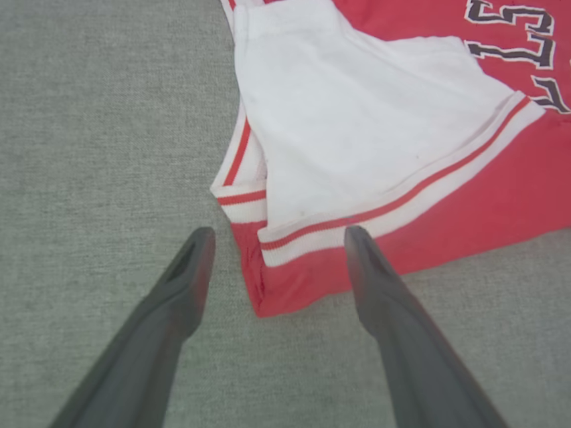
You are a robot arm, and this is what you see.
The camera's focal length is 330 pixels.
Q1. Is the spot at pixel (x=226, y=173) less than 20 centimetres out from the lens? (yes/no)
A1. yes

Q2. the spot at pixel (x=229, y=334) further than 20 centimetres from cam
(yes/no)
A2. no

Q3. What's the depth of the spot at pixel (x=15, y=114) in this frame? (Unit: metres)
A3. Looking through the camera, the spot at pixel (x=15, y=114) is about 0.155 metres away.

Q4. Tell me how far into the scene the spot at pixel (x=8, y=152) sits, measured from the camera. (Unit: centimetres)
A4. The distance between the lens and the spot at pixel (x=8, y=152) is 14.9 centimetres.

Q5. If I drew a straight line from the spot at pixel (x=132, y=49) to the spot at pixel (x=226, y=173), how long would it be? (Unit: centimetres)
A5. The spot at pixel (x=132, y=49) and the spot at pixel (x=226, y=173) are 8.7 centimetres apart.

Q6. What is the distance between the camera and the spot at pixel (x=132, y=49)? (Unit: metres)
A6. The spot at pixel (x=132, y=49) is at a depth of 0.171 metres.

